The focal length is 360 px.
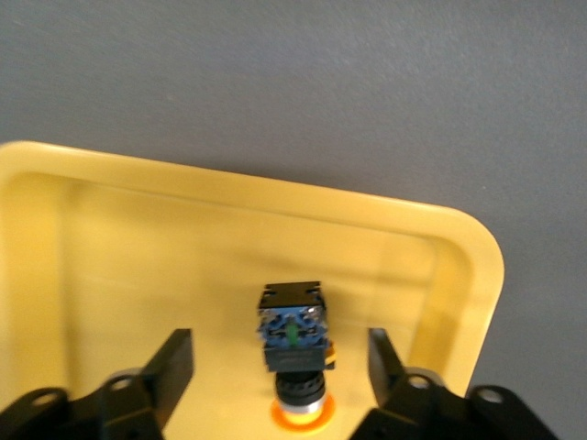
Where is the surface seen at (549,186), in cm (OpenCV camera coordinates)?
(13.5, -1.9, 18.6)

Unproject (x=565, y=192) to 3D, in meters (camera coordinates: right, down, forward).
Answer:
(0.143, -0.015, 0.187)

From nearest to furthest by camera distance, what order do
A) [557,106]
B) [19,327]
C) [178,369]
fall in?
[178,369]
[557,106]
[19,327]

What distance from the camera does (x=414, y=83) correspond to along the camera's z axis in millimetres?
177

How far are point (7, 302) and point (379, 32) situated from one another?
0.24m

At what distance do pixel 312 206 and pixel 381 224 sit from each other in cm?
3.4

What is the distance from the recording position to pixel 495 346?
0.21m

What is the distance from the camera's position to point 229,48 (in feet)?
0.58

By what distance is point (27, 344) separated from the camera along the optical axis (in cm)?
20.5

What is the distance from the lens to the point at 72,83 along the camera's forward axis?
0.610 feet

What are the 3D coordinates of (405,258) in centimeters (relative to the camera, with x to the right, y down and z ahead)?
(6.2, 2.1, 20.0)

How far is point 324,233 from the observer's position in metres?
0.20

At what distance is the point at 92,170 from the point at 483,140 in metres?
0.20

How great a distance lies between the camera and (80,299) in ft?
0.71

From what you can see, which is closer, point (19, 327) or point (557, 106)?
point (557, 106)

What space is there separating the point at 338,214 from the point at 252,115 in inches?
2.71

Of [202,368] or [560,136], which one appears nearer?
[560,136]

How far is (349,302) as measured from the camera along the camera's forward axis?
0.687 feet

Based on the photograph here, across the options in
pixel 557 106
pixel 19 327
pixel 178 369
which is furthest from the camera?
pixel 19 327

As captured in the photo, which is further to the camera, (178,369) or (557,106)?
(557,106)

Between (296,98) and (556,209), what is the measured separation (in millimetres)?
151

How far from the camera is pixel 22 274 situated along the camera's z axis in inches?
7.56

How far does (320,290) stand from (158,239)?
0.10 metres
